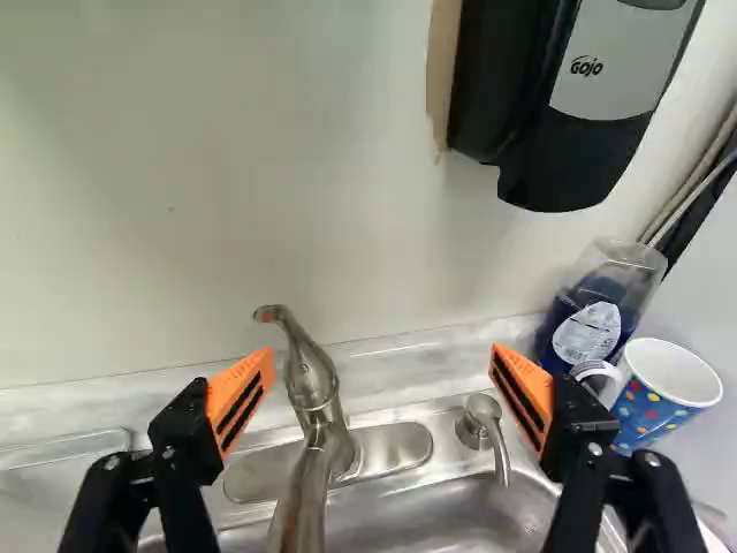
What's the range from the camera to the point at 312,508?
Options: 101 millimeters | 160 millimeters
160 millimeters

What's the 3D distance the faucet at 313,386 to the bottle at 599,304?
Options: 146 millimeters | 319 millimeters
319 millimeters

Camera distance of the bottle at 599,304?
Options: 308 millimeters | 528 millimeters
308 millimeters

